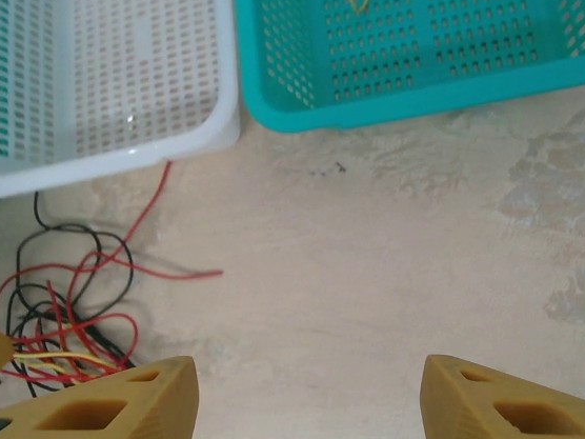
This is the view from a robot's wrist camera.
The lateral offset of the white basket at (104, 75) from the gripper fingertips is 8.5in left.
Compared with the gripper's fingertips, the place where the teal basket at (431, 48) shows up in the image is higher.
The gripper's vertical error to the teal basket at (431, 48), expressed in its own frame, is 1.9in up.
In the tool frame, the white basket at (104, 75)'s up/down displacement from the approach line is 0.8in up.
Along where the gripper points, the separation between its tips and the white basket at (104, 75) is 15.0in.
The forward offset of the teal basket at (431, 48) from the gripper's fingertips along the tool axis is 12.4in.
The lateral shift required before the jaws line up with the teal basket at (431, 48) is 4.0in right.
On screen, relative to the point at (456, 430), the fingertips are higher.
